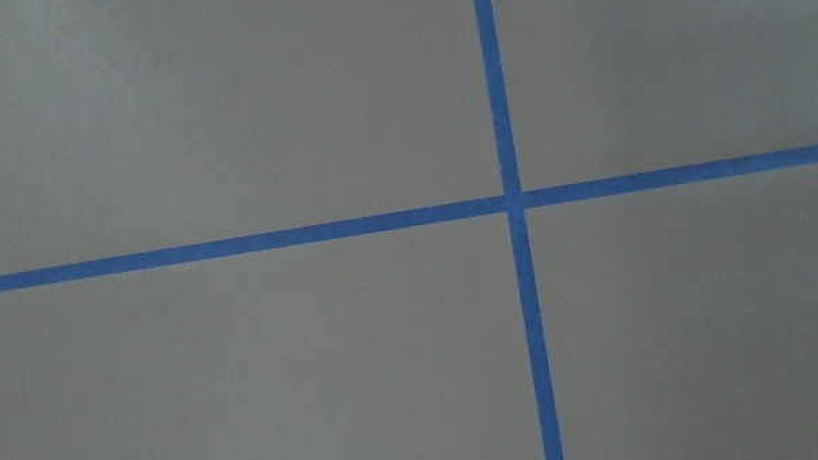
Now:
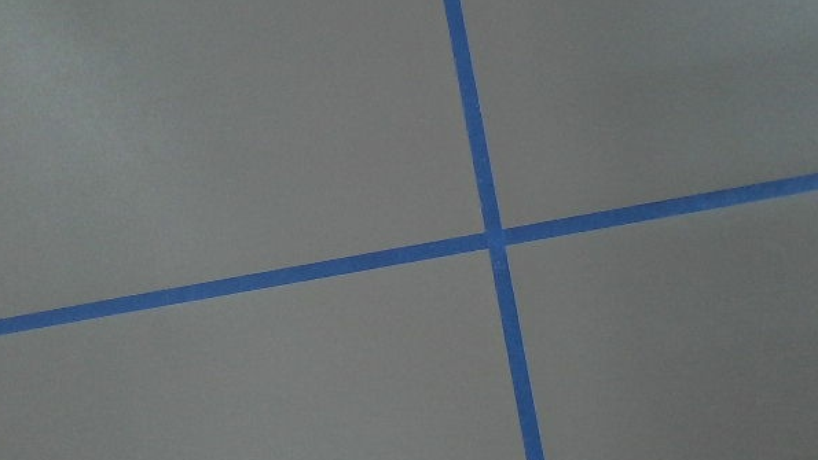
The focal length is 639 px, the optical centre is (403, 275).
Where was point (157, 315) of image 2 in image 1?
[164, 273]
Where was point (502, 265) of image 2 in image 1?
[521, 229]
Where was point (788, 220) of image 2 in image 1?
[814, 188]
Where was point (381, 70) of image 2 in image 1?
[400, 27]
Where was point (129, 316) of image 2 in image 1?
[135, 274]
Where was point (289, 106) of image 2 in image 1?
[304, 61]
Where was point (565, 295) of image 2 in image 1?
[585, 261]
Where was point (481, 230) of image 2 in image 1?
[500, 192]
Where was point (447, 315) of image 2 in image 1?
[463, 279]
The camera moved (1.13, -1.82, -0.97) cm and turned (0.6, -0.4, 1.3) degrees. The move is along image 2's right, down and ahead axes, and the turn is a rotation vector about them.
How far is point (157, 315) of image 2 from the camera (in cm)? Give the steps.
In image 1: (164, 273)
Lens distortion: small
Without the rotation = (164, 273) rotated by (-0.6, 0.4, -1.3) degrees = (169, 285)
Parallax in y = 285 - 315 = -30 px
Pixels from centre = 285 - 275 = 10 px
Depth = (focal length · move down - pixels from centre · move ahead) / parallax = (639 · (-1.82) - 10 · (-0.97)) / (-30) = (-1162.98 - (-9.7)) / (-30) = -1153.28 / (-30) = 38.4 cm
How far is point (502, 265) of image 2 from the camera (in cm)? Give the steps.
In image 1: (521, 229)
Lens distortion: small
Without the rotation = (521, 229) rotated by (-0.6, 0.4, -1.3) degrees = (525, 233)
Parallax in y = 233 - 265 = -32 px
Pixels from centre = 233 - 275 = -42 px
Depth = (focal length · move down - pixels from centre · move ahead) / parallax = (639 · (-1.82) - (-42) · (-0.97)) / (-32) = (-1162.98 - 40.74) / (-32) = -1203.72 / (-32) = 37.6 cm
